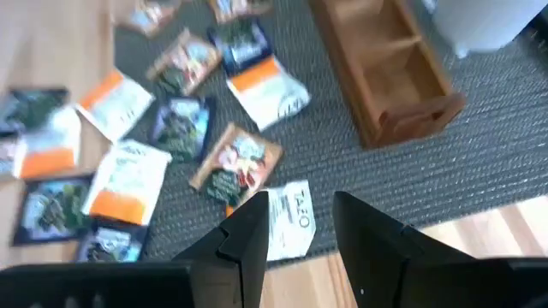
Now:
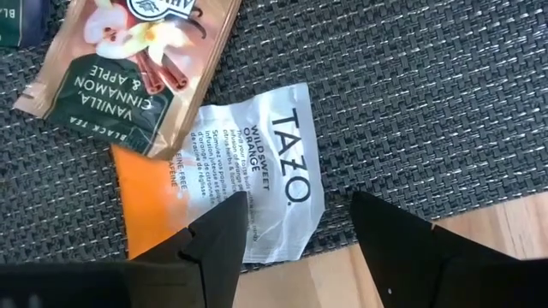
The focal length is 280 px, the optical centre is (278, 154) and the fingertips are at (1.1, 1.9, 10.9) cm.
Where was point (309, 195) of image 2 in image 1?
[308, 224]
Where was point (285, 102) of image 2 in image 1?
[298, 186]
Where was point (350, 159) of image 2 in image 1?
[327, 215]
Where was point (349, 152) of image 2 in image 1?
[326, 212]
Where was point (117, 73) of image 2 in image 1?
[229, 175]
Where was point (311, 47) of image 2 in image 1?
[311, 168]
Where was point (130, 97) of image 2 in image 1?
[233, 186]
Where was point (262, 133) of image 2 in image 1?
[288, 198]
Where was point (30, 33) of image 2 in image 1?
[196, 156]
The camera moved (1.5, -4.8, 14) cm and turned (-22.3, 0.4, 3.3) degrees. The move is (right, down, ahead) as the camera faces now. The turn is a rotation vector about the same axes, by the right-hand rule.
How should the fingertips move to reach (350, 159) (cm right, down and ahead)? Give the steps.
Same point in image 1: (327, 215)
Lens distortion: small
Without the rotation = (327, 215) rotated by (22.3, -0.4, -3.3) degrees = (325, 102)
Shift in y = 102 − 159 = -57 px
Pixels from centre = 102 − 154 = -52 px
Depth = (focal length × move down − pixels from centre × move ahead) ÷ shift = (280 × (-4.8) − (-52) × 14) ÷ (-57) = (-1344 − (-728)) ÷ (-57) = -616 ÷ (-57) = 10.8 cm
Right of the camera = (x − centre x) × depth ÷ focal length = (350 − 278) × 10.8 ÷ 280 = 2.8 cm
Down from the camera = (y − centre y) × depth ÷ focal length = (159 − 154) × 10.8 ÷ 280 = 0.2 cm
Offset = (right, down, depth) − fingertips = (2.8, 0.2, 10.8) − (1.1, 1.9, 10.9) = (1.7, -1.7, -0.1) cm
Between the fingers? maybe
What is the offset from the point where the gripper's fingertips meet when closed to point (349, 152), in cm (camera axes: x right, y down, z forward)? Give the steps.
Same point in image 1: (326, 212)
Lens distortion: small
Without the rotation = (326, 212) rotated by (22.3, -0.4, -3.3) degrees = (324, 99)
Shift in y = 99 − 152 = -53 px
Pixels from centre = 99 − 154 = -55 px
Depth = (focal length × move down − pixels from centre × move ahead) ÷ shift = (280 × (-4.8) − (-55) × 14) ÷ (-53) = (-1344 − (-770)) ÷ (-53) = -574 ÷ (-53) = 10.8 cm
Right of the camera = (x − centre x) × depth ÷ focal length = (349 − 278) × 10.8 ÷ 280 = 2.7 cm
Down from the camera = (y − centre y) × depth ÷ focal length = (152 − 154) × 10.8 ÷ 280 = -0.1 cm
Offset = (right, down, depth) − fingertips = (2.7, -0.1, 10.8) − (1.1, 1.9, 10.9) = (1.6, -2.0, -0.1) cm
Between the fingers? no
